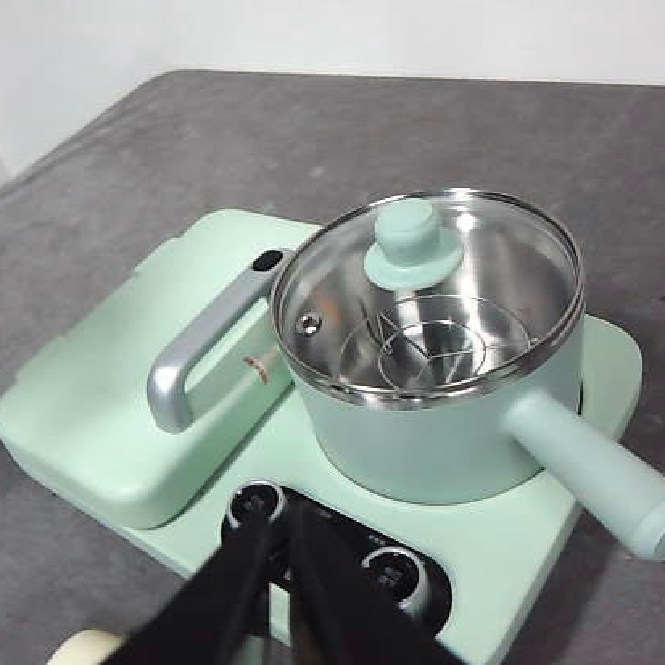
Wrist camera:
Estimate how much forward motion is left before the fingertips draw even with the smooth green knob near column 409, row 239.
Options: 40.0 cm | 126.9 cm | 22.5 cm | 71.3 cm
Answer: 22.5 cm
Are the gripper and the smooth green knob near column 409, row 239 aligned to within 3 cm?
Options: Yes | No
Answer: No
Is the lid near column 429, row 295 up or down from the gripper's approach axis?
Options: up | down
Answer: down
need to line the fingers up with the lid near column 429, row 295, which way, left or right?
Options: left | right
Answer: right
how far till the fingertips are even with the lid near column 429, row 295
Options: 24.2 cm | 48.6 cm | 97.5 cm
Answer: 24.2 cm
